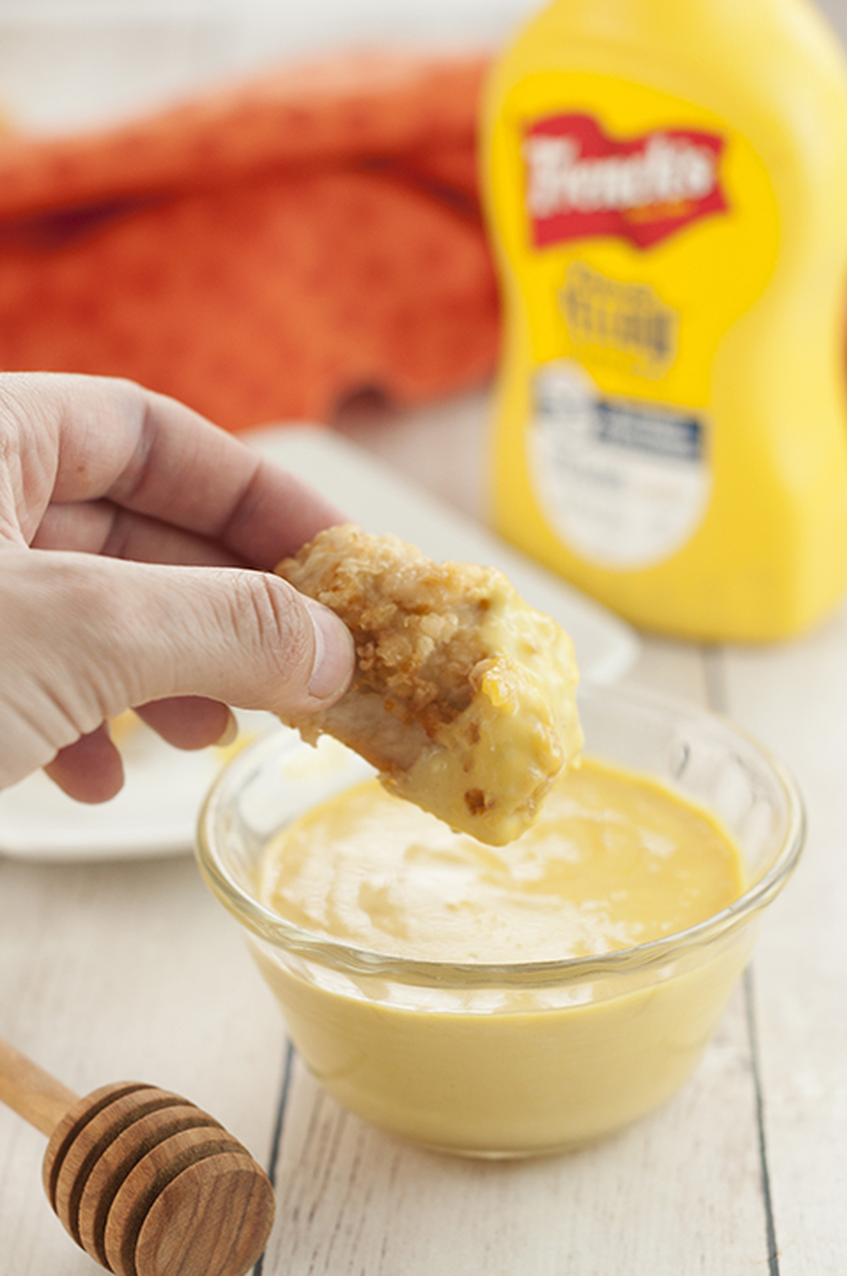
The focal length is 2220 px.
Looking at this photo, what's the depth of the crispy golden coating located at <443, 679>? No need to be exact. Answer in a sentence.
The camera is 15 inches from the crispy golden coating located at <443, 679>.
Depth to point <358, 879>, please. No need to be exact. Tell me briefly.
17 inches from the camera.
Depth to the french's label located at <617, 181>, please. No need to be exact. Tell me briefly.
22 inches from the camera.
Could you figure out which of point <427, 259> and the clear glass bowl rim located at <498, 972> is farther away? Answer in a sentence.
I think point <427, 259>.
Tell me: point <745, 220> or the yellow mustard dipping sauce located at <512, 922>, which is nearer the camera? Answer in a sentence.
That's the yellow mustard dipping sauce located at <512, 922>.
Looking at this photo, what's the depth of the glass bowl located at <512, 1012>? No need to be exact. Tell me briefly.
Depth: 15 inches.
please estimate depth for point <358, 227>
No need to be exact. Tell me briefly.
29 inches, roughly.
